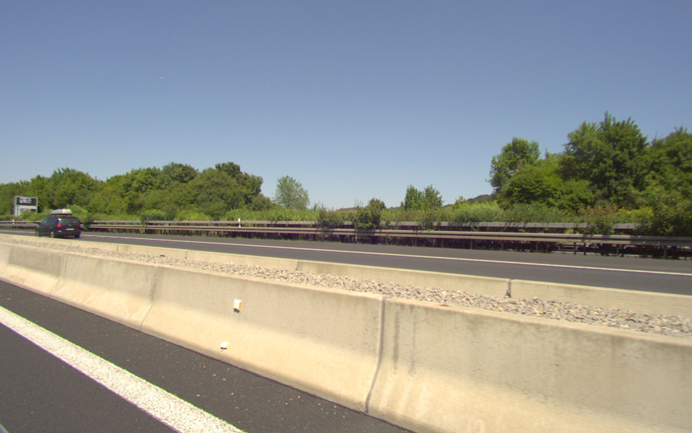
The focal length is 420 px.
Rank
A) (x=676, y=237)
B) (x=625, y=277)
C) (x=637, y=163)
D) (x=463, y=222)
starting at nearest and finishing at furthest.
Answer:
(x=625, y=277) < (x=676, y=237) < (x=463, y=222) < (x=637, y=163)

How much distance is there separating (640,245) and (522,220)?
3.97 meters

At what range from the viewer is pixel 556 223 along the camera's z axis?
16.9 meters

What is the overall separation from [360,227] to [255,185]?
5979 cm

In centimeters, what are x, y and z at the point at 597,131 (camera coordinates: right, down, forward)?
(2295, -758, 4025)

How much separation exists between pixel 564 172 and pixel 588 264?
1272 inches

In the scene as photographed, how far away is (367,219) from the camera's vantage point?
21749 mm

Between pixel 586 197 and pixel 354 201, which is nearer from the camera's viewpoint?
pixel 354 201

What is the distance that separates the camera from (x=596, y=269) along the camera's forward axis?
11.8 metres

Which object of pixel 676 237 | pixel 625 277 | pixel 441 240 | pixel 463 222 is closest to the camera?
pixel 625 277

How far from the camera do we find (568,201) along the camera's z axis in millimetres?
38029

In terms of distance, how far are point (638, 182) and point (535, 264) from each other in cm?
3050

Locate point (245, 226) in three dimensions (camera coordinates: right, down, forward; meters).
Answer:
(-6.91, 0.66, 28.48)

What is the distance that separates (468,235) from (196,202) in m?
63.0

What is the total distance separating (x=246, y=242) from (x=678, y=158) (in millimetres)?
35088

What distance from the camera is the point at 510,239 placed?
1767 cm

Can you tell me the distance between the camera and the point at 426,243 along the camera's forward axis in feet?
73.1

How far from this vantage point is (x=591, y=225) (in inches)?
633

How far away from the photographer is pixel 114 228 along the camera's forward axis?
3926 centimetres

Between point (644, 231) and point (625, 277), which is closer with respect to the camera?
point (625, 277)

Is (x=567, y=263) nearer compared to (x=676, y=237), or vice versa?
(x=567, y=263)

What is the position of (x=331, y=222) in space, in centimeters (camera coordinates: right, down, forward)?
(-85, 32, 2337)

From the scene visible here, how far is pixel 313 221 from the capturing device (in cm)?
2511
